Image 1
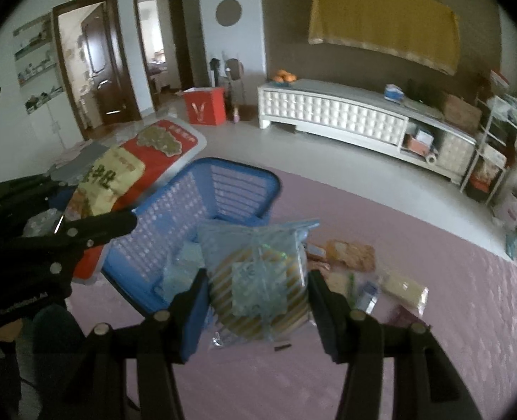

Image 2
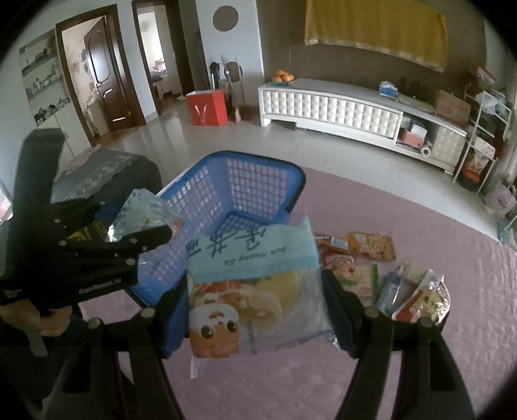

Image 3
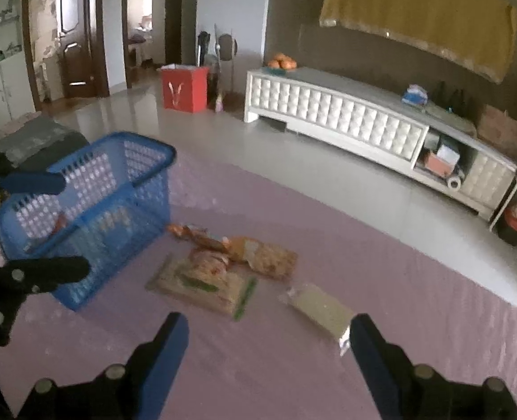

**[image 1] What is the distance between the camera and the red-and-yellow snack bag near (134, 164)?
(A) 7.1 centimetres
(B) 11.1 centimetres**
(B)

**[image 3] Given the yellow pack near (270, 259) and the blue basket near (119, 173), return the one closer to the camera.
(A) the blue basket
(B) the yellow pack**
(B)

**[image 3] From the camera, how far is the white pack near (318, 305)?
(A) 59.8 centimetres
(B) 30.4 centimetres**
(B)

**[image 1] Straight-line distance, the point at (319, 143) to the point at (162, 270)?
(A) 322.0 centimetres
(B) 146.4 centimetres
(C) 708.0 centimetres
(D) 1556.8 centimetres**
(B)

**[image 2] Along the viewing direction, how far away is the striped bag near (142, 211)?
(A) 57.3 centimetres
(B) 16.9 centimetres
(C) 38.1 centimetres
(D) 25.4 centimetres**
(B)

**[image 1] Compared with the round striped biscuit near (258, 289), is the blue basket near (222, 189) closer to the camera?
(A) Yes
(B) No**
(B)

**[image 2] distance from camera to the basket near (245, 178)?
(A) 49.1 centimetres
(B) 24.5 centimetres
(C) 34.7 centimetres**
(C)

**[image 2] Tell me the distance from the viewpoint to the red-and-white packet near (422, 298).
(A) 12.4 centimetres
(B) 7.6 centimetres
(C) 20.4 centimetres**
(C)

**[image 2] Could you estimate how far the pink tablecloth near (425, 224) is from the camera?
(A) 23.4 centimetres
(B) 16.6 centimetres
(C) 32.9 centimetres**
(C)

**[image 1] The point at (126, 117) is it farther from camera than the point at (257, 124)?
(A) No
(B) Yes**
(B)

